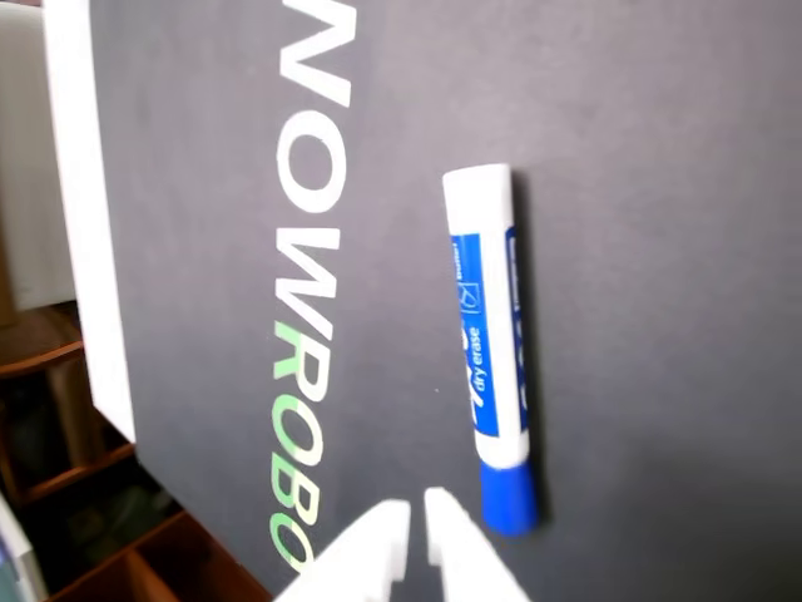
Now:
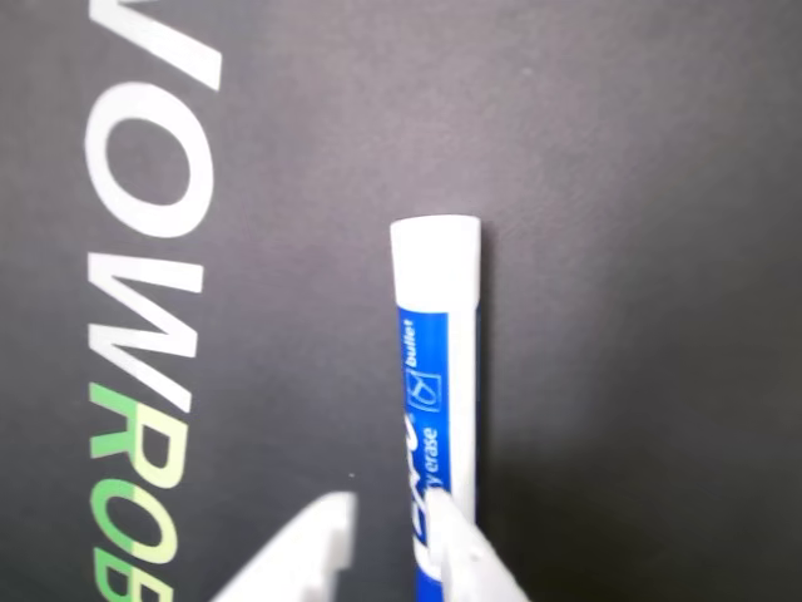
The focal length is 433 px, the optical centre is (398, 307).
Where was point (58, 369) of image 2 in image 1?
[258, 312]
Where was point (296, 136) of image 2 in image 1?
[394, 128]
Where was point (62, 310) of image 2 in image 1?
[262, 270]
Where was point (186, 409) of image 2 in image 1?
[329, 337]
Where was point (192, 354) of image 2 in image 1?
[333, 295]
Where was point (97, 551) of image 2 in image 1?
[273, 455]
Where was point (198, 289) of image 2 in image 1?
[337, 246]
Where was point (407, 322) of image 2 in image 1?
[454, 245]
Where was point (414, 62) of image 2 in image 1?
[466, 61]
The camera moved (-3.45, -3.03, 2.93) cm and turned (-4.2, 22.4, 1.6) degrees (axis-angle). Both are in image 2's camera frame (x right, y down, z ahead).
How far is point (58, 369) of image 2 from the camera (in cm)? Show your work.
Match in image 1: (258, 312)
Lens distortion: small
Without the rotation = (258, 312) rotated by (4.2, -22.4, -1.6) degrees = (30, 285)
Disparity in y = 285 - 369 = -84 px
Pixels from centre = 285 - 307 = -22 px
Depth = (focal length × move down - pixels from centre × move ahead) / disparity = (433 × (-3.03) - (-22) × 2.93) / (-84) = (-1311.99 - (-64.46)) / (-84) = -1247.53 / (-84) = 14.9 cm
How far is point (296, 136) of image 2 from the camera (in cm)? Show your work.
Match in image 1: (394, 128)
Lens distortion: small
Without the rotation = (394, 128) rotated by (4.2, -22.4, -1.6) degrees = (205, 74)
Disparity in x = 205 - 296 = -91 px
Pixels from centre = 205 - 398 = -193 px
Depth = (focal length × move right - pixels from centre × move ahead) / disparity = (433 × (-3.45) - (-193) × 2.93) / (-91) = (-1493.85 - (-565.49)) / (-91) = -928.36 / (-91) = 10.2 cm
